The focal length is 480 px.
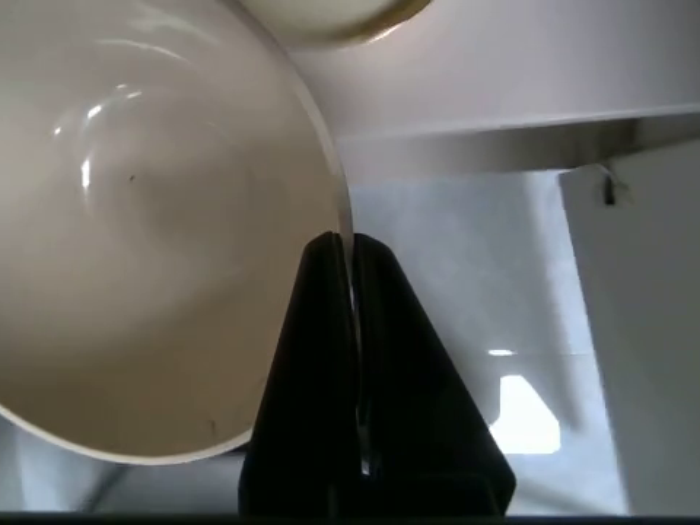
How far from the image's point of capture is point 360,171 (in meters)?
0.604

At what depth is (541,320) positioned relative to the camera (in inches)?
27.69

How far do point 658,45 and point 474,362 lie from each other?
20.52 inches

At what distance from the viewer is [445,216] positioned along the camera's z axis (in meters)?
0.681

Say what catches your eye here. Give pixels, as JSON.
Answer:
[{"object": "small pale dish", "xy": [336, 15]}, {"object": "cream bowl", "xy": [96, 219]}]

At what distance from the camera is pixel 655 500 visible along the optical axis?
50.1cm

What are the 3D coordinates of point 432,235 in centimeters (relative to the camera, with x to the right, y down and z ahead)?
(11.5, -3.8, 68.8)

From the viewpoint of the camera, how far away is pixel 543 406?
73.3cm

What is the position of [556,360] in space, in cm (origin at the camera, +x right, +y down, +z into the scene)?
(29.7, 14.3, 71.6)

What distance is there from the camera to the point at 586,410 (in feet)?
2.390

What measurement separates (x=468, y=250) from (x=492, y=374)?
19.2 cm

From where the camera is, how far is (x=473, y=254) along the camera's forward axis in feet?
2.261

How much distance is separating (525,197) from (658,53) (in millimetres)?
396

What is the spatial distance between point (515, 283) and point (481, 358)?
121 millimetres

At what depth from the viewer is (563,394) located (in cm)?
72.7
